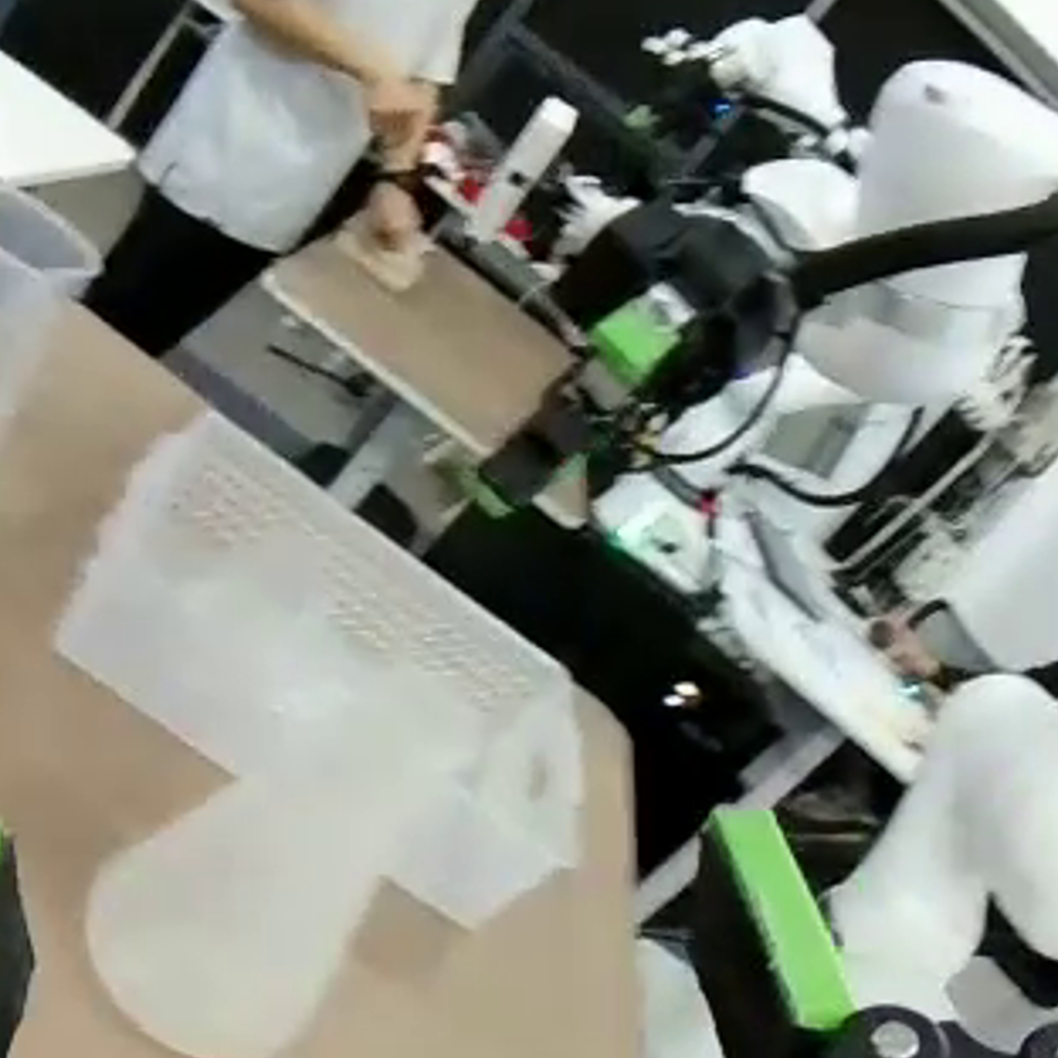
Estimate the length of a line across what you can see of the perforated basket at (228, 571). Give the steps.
Real size ~ 28.6 cm
Edges: (112, 515), (576, 846)
Size in pixels = sqrt((576 - 112)**2 + (846 - 515)**2) = 570 px
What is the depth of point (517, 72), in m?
4.152
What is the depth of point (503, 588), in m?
1.964
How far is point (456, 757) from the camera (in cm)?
40.8
